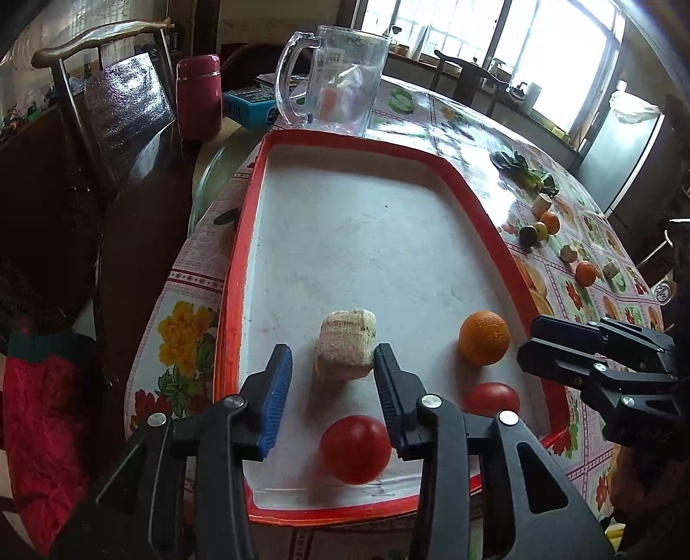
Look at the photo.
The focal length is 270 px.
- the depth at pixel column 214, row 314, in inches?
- Roughly 5.8 in
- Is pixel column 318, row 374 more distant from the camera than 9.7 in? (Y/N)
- N
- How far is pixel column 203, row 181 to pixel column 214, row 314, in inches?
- Roughly 5.8 in
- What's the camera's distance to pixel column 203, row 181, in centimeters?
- Roughly 22.2 cm
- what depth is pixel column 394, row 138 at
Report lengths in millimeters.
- Roughly 341 mm
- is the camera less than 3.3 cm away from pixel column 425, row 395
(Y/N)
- N
